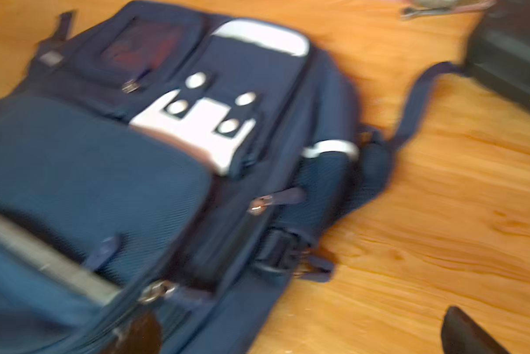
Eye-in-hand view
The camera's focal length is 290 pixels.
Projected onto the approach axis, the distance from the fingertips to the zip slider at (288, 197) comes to 15 cm.
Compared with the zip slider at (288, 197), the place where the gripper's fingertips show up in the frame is lower.
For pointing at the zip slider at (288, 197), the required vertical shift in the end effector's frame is down.
